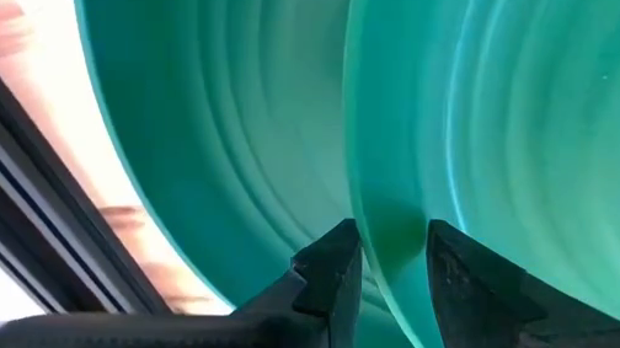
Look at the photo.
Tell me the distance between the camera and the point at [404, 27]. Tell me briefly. It's roughly 85 mm from the lens.
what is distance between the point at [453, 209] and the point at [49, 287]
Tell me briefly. 256 mm or so.
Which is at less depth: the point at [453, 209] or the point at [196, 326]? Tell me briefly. That would be the point at [196, 326].
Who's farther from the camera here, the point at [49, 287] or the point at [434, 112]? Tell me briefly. I'd go with the point at [49, 287].
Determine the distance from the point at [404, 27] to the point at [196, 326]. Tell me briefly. 73 mm or so.
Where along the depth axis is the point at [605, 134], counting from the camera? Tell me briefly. Around 109 mm.
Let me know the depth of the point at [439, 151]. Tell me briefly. Close to 107 mm.
